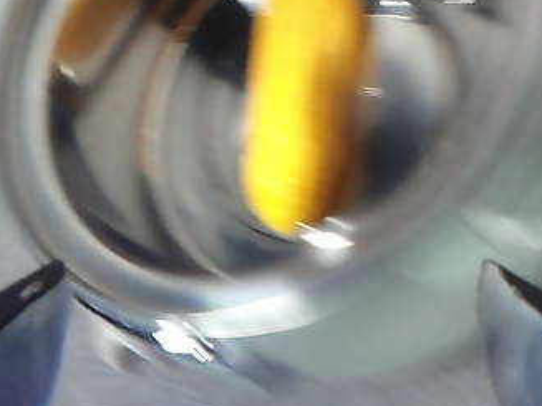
**If the robot visits the yellow-orange corn at (305, 88) first and then the steamer at (45, 72), which way does it travel between them, right or left?**
Left

**If I exchange the positions of the steamer at (45, 72) and the yellow-orange corn at (305, 88), which way does the yellow-orange corn at (305, 88) travel in this photo, left or right?**
Left

